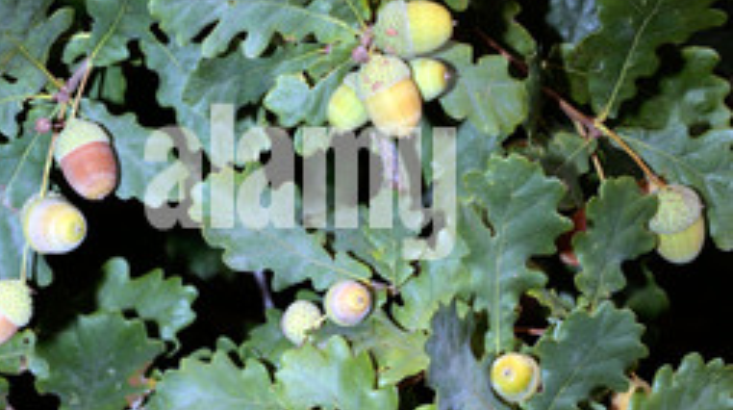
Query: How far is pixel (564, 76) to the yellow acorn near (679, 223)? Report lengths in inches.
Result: approximately 2.3 inches
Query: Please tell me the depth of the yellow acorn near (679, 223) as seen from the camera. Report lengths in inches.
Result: approximately 24.1 inches
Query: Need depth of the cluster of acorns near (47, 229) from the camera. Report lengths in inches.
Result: approximately 23.7 inches
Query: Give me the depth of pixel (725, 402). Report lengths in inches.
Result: approximately 23.9 inches
